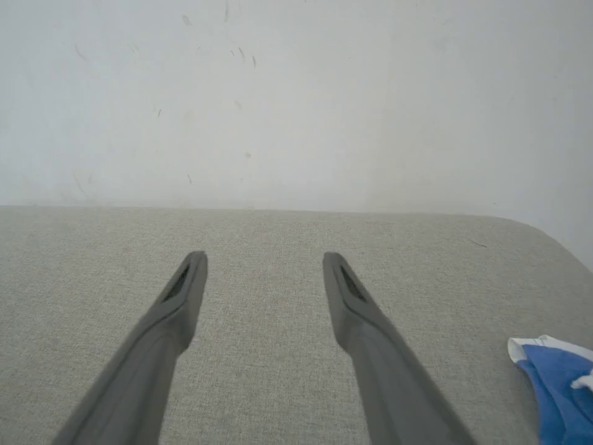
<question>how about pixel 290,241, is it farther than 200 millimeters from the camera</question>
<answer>yes</answer>
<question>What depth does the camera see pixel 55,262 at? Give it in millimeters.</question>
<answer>325</answer>
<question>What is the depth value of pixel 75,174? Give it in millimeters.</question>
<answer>611</answer>
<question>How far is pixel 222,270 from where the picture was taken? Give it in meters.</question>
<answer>0.312</answer>
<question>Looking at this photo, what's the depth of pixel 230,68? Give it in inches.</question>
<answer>18.9</answer>
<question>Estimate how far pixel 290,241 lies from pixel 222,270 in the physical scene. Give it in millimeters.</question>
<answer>93</answer>
